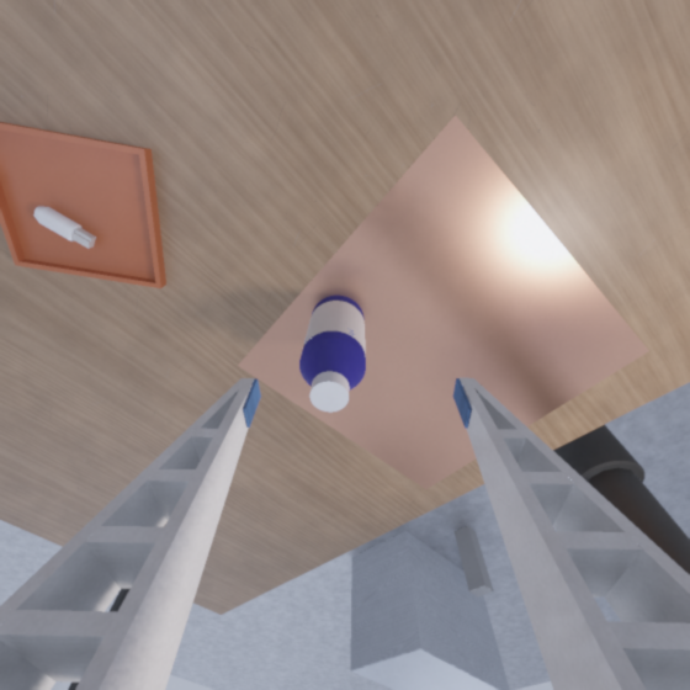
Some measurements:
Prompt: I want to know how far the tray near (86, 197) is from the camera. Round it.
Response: 32cm

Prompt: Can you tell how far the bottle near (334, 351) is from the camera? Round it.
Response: 28cm

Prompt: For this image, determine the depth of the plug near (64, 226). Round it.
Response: 32cm

